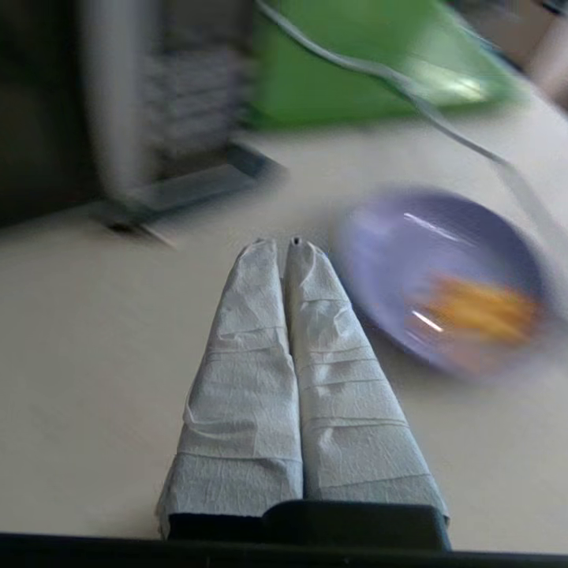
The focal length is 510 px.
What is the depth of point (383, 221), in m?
0.495
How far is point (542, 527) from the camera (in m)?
0.357
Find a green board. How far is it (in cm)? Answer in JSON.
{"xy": [407, 34], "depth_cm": 69.4}
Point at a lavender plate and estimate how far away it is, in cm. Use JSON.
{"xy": [421, 235], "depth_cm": 49.7}
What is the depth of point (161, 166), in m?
0.417
